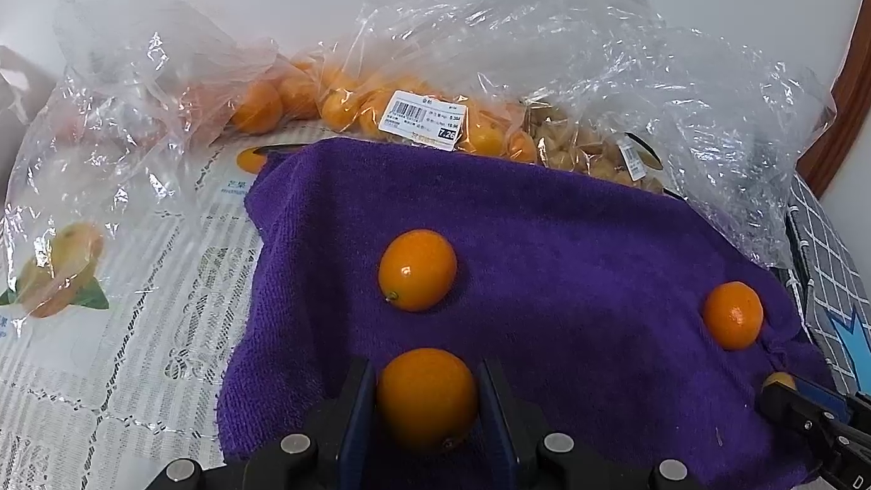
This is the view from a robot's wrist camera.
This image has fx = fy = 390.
A gripper closing on the large orange at (426,392) needs an opening of about 2.9 centimetres.
Given the large orange at (426,392) and the purple towel at (583,281), the farther one from the lens is the purple towel.
